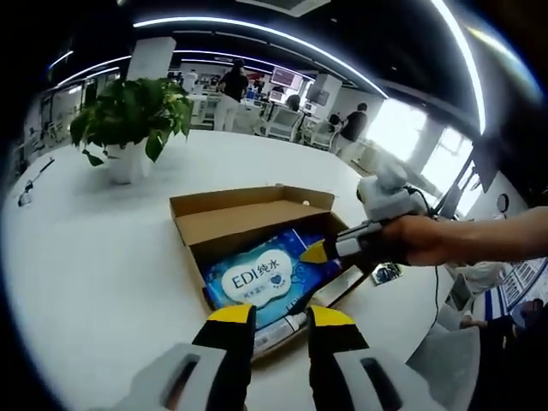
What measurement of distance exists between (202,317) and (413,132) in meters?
5.225

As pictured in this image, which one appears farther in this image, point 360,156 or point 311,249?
point 360,156

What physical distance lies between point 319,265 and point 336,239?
0.060 m

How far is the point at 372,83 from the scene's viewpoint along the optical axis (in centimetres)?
315.5

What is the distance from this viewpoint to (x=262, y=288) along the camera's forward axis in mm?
243

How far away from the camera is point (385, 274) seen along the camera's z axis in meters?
0.406

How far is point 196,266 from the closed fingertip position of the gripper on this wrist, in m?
0.109

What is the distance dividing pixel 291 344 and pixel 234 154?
0.663 meters

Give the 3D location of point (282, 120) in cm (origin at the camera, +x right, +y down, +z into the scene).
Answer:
(1.3, -152.5, 238.1)

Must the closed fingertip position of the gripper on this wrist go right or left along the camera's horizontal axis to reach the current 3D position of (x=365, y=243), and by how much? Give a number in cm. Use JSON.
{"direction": "right", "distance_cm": 10.9}

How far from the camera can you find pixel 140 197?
13.31 inches

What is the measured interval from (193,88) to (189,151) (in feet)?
15.916

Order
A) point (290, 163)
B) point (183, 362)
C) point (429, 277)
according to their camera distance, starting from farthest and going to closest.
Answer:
point (290, 163) → point (429, 277) → point (183, 362)

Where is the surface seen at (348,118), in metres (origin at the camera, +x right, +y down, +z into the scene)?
(1.194, -1.882, 2.713)

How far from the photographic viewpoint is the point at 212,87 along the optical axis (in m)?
3.987

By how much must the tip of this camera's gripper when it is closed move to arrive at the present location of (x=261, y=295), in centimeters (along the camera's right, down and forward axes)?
(-2.6, 5.2, 11.3)

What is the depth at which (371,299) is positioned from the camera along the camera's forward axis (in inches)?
13.23

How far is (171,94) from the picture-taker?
313mm

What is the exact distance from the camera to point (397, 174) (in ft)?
0.625

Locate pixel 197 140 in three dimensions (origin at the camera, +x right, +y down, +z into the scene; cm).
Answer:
(-37.8, -36.4, 68.0)

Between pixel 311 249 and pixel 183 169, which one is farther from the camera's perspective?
pixel 183 169

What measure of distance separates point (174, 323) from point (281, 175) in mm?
564

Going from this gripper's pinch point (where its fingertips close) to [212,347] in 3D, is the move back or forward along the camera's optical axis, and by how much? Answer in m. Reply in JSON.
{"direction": "back", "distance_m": 0.066}

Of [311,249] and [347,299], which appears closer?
[311,249]

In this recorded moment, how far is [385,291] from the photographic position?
365 millimetres

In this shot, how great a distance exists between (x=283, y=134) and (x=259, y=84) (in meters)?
4.155

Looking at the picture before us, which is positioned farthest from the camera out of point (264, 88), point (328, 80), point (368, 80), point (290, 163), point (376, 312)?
point (264, 88)
